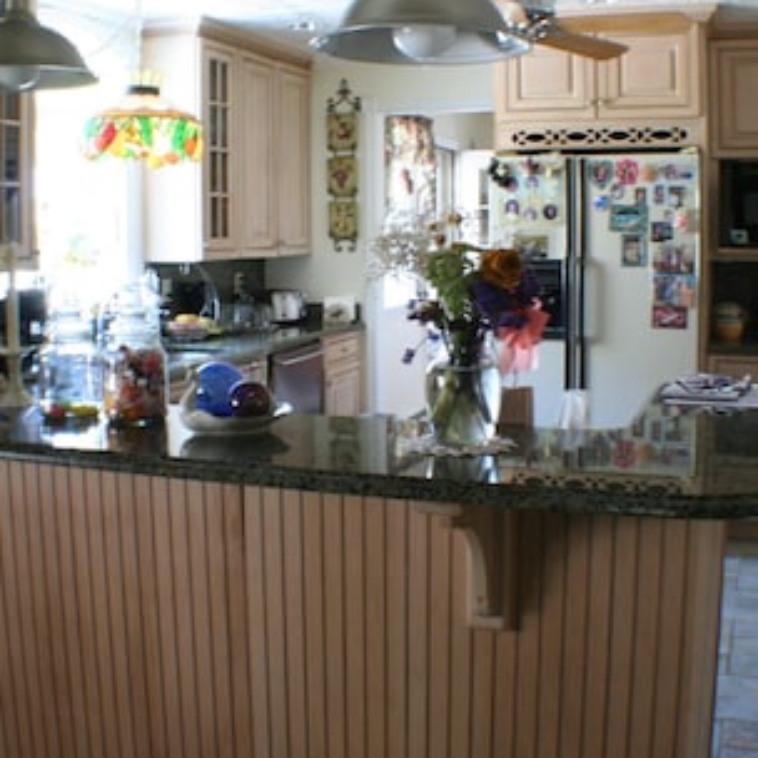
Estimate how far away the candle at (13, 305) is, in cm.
215.2
